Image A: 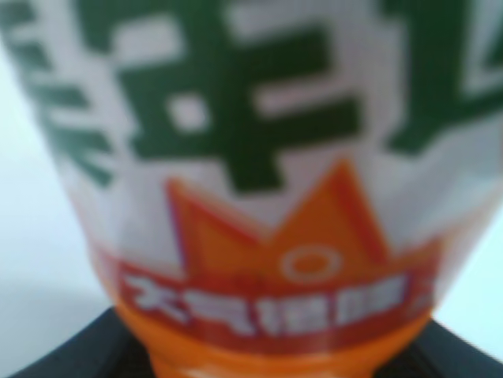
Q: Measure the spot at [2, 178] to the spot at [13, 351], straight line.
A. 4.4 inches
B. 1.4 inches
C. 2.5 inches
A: A
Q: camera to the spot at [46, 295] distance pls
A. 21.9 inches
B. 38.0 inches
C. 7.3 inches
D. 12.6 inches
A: C
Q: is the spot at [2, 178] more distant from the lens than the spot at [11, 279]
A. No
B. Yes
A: B
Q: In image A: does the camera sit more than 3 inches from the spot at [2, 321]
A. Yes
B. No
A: A
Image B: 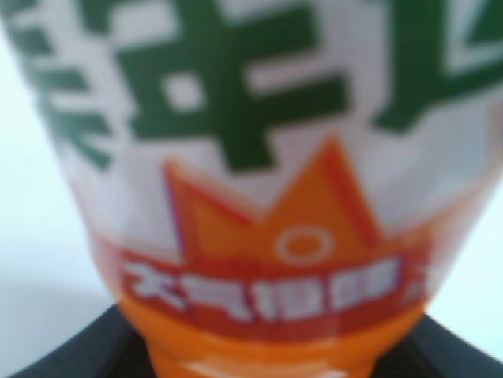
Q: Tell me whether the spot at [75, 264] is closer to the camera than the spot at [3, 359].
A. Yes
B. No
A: B
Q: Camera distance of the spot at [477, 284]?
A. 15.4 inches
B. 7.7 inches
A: B
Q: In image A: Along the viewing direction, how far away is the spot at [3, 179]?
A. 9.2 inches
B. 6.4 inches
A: A
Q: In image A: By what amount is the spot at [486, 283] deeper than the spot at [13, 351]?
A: 1.2 inches.
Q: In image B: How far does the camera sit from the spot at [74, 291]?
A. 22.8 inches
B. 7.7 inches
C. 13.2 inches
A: B
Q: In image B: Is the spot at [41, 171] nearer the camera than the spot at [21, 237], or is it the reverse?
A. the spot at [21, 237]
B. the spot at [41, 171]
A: A
